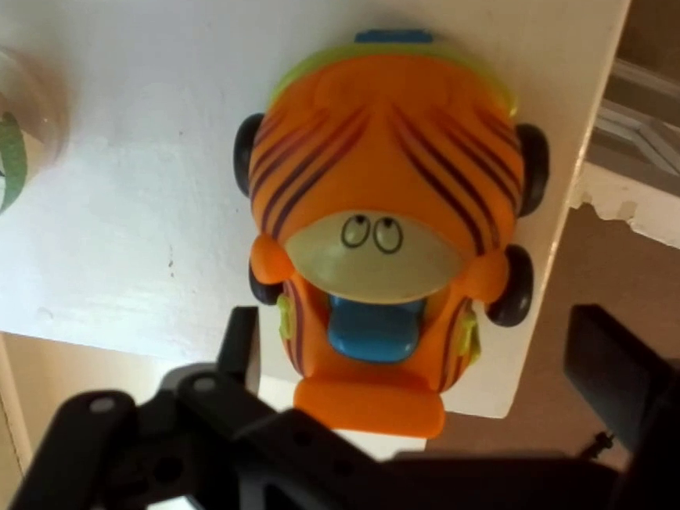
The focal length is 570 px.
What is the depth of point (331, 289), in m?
0.153
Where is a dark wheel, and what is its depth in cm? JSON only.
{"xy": [509, 310], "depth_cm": 19.2}
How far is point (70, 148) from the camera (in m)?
0.227
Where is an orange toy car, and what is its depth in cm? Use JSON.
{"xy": [393, 172], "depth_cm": 14.5}
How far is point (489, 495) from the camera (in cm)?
8.7
